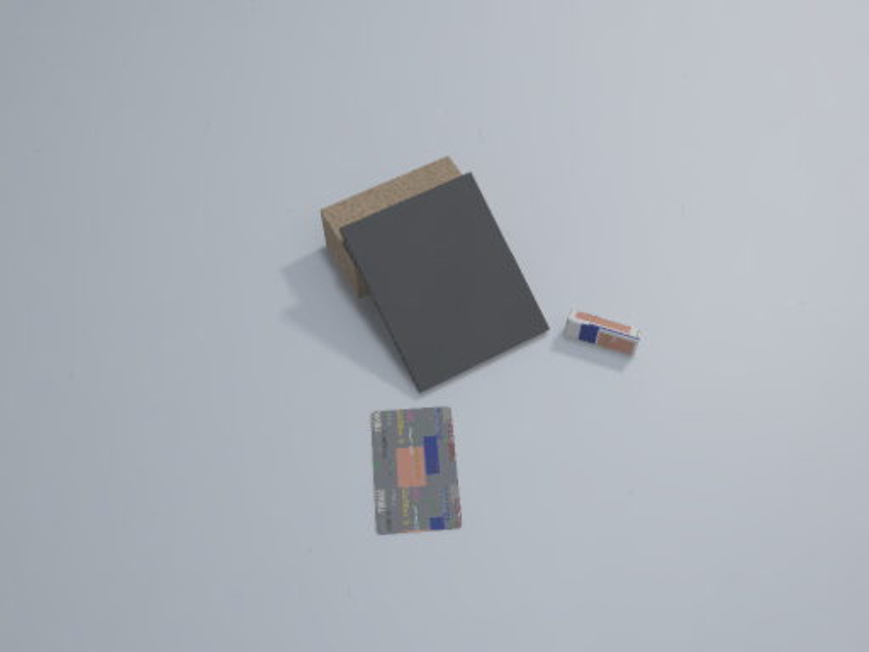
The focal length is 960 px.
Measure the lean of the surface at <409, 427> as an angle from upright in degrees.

90

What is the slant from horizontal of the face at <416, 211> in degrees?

25

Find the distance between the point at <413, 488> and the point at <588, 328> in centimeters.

16.2

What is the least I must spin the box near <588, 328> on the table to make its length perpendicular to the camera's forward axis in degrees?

20

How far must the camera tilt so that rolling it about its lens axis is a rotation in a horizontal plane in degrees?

32

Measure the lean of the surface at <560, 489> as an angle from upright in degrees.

90

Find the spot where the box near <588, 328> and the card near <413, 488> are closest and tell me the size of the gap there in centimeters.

9.9

